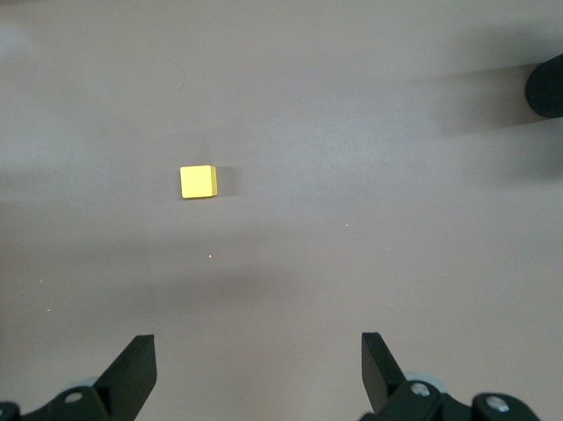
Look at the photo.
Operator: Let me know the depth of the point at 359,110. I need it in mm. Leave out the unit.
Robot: 595
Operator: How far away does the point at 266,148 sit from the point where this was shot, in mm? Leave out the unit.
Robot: 604
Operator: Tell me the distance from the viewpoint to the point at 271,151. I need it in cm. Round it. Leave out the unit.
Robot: 60
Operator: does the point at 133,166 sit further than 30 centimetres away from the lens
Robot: Yes.
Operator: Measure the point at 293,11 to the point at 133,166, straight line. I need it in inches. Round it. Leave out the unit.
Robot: 15
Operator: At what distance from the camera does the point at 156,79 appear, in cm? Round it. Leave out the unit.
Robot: 60
